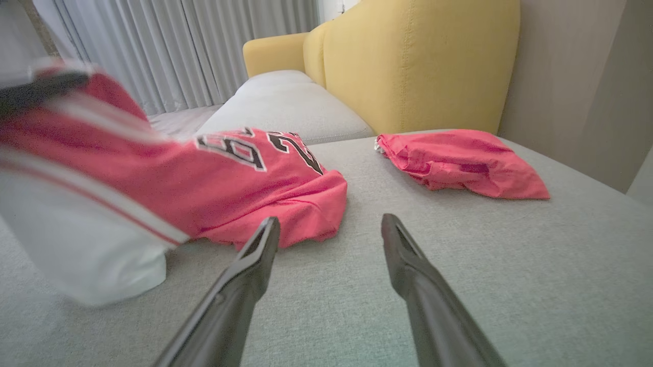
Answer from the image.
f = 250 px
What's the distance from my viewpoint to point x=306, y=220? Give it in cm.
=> ~22.8 centimeters
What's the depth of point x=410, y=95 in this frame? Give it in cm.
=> ~60.6 centimeters
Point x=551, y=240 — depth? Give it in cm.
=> ~22.4 centimeters
